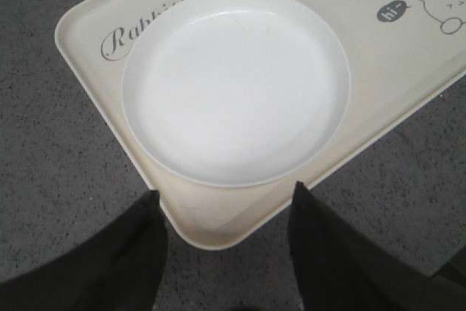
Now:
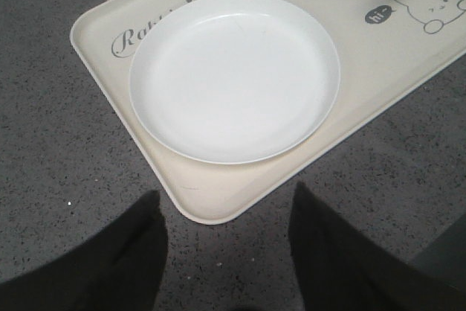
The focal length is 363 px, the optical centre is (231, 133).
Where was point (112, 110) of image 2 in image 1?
[105, 120]
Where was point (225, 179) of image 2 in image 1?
[227, 198]
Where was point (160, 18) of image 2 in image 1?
[153, 14]
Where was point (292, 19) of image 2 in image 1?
[297, 17]
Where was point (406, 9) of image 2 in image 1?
[422, 5]
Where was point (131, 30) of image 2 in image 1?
[121, 29]
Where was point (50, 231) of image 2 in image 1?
[45, 256]
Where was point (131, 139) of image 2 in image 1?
[125, 154]
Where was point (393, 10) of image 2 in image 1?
[408, 6]
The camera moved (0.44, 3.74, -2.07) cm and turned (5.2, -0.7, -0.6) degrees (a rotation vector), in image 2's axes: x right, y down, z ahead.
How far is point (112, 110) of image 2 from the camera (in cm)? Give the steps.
In image 1: (105, 120)
Lens distortion: small
Corrected for the turn = (105, 120) rotated by (-5.2, 0.7, 0.6) degrees = (110, 152)
Shift in y = 152 − 110 = 42 px
Pixels from centre = 152 − 133 = 19 px
Depth = (focal length × move down − pixels from centre × move ahead) / shift = (363 × 3.74 − 19 × (-2.07)) / 42 = (1357.62 − (-39.33)) / 42 = 1396.95 / 42 = 33.3 cm
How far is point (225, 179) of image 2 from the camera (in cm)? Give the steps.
In image 1: (227, 198)
Lens distortion: small
Corrected for the turn = (227, 198) rotated by (-5.2, 0.7, 0.6) degrees = (231, 233)
Shift in y = 233 − 179 = 54 px
Pixels from centre = 233 − 133 = 100 px
Depth = (focal length × move down − pixels from centre × move ahead) / shift = (363 × 3.74 − 100 × (-2.07)) / 54 = (1357.62 − (-207)) / 54 = 1564.62 / 54 = 29.0 cm
